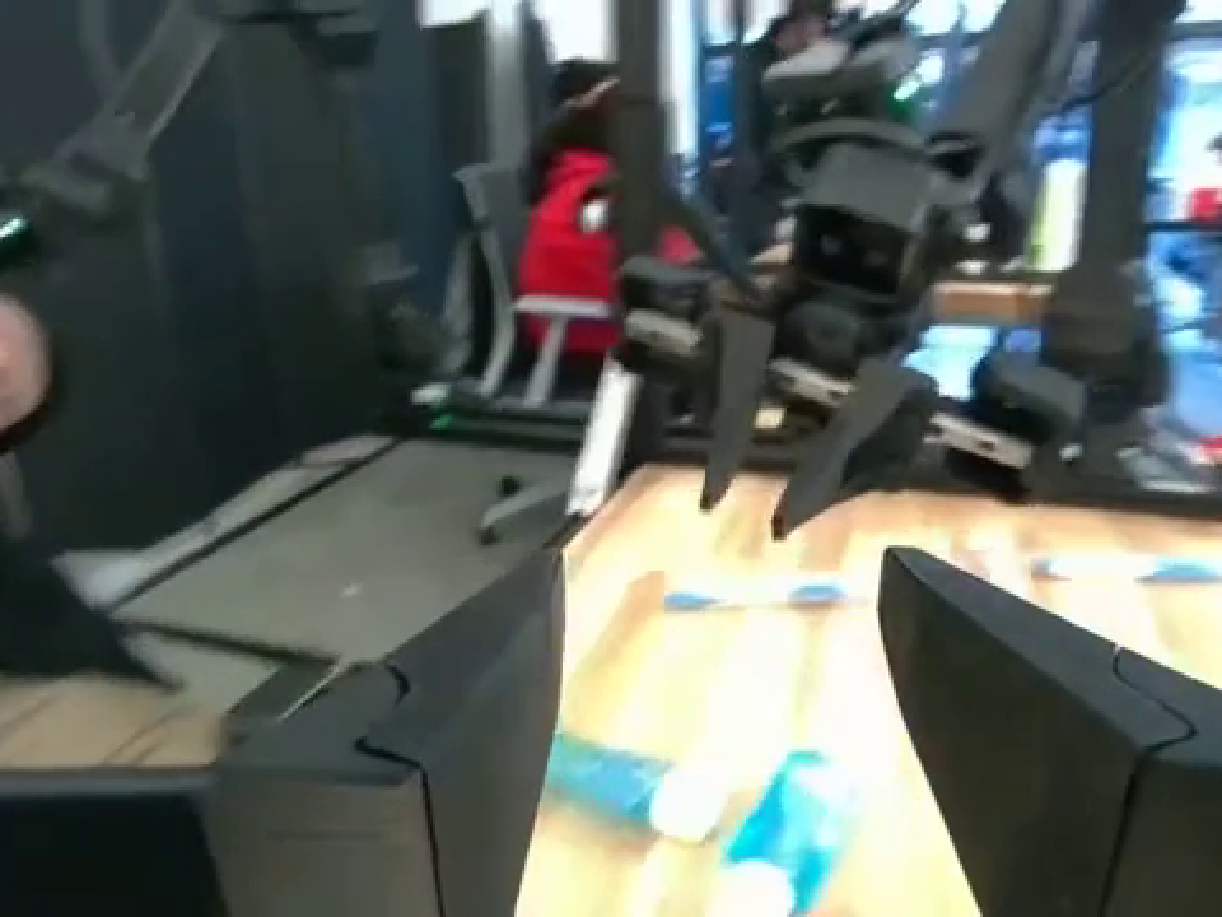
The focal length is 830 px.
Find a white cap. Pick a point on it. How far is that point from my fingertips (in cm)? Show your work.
Where the fingertips would meet: at (741, 592), depth: about 10.9 cm
White cap: at (691, 793), depth: about 32.9 cm
Forward = object depth - fingertip depth = 32.9 - 10.9 = 22.0 cm
Right of the fingertips: about 0.2 cm
Down from the fingertips: about 11.8 cm
Total distance = sqrt(forward^2 + right^2 + down^2) = sqrt(22.0^2 + 0.2^2 + 11.8^2) = 25.0 cm
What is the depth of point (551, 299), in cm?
211.4
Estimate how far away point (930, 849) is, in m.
0.33
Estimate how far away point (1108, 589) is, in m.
0.51
